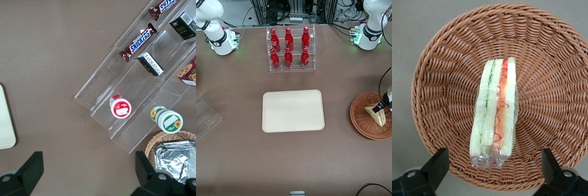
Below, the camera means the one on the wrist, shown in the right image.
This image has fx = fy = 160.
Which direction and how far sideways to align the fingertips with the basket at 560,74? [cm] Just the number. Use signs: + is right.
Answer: +10.1
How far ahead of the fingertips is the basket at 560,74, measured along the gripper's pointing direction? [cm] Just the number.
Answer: 11.7
